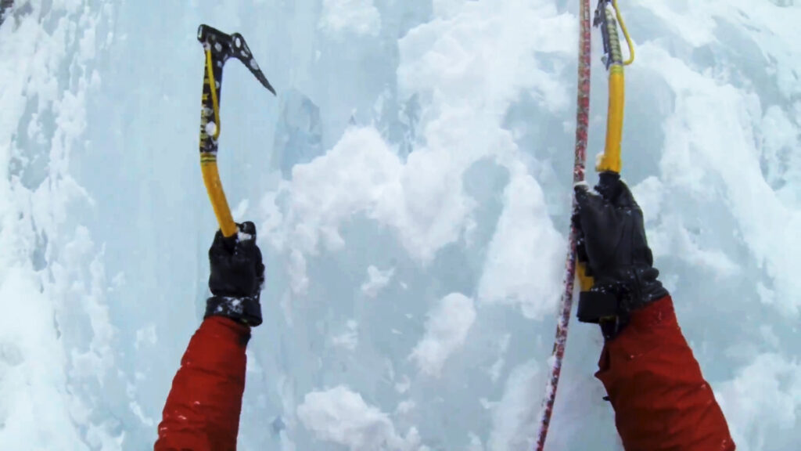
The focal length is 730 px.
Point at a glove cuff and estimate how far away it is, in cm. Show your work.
Location: (235, 309)
Edge pixels: (206, 304), (260, 313)
Size in the image = √((260 − 206)² + (313 − 304)²) = 55 px
Physical size ≈ 9.4 cm
Depth = focal length × physical size ÷ size in the image = 730 × 9.4 ÷ 55 = 124.8 cm
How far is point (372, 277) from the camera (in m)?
1.42
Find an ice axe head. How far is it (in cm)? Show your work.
Location: (230, 51)
Edge pixels: (198, 28), (274, 90)
Size in the image = √((274 − 198)² + (90 − 28)²) = 98 px
Physical size ≈ 17.6 cm
Depth = focal length × physical size ÷ size in the image = 730 × 17.6 ÷ 98 = 131.1 cm
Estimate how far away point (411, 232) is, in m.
1.40
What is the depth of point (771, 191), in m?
1.43
